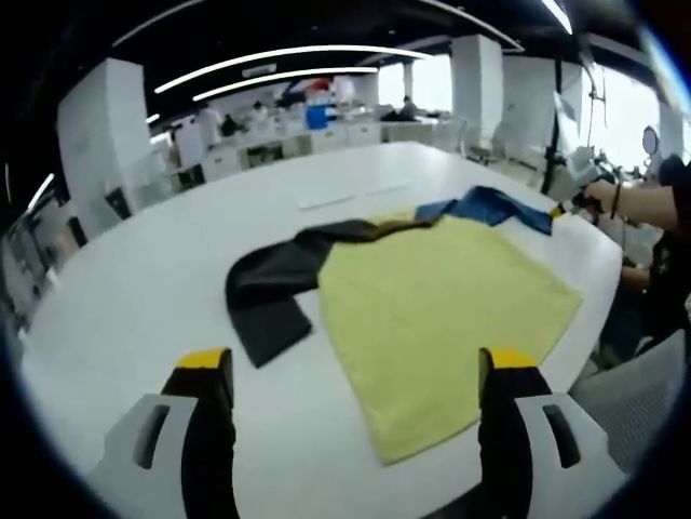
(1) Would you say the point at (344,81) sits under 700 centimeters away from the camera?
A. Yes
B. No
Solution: A
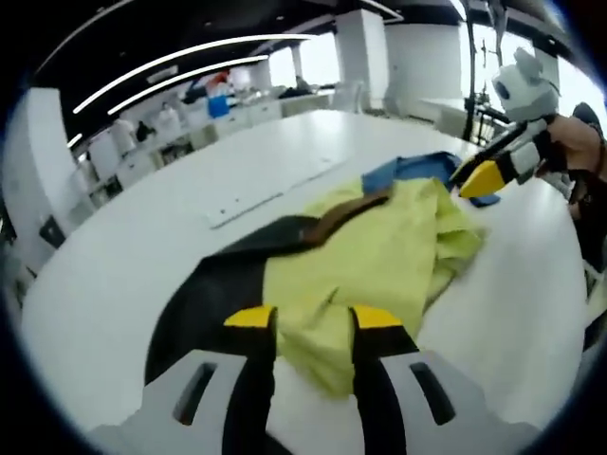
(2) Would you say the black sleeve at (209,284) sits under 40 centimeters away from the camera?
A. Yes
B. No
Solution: A
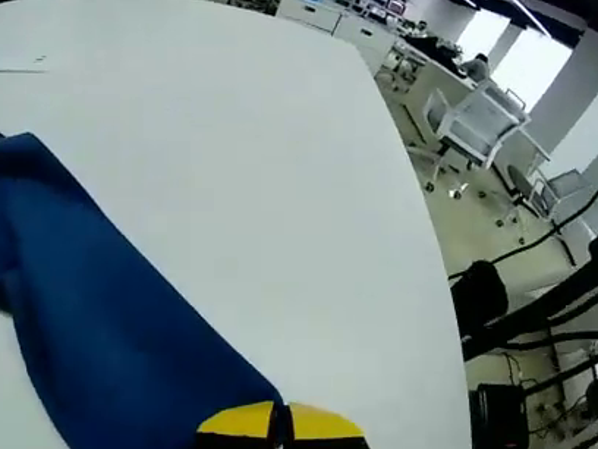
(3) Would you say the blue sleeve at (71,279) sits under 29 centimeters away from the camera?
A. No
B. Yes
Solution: B
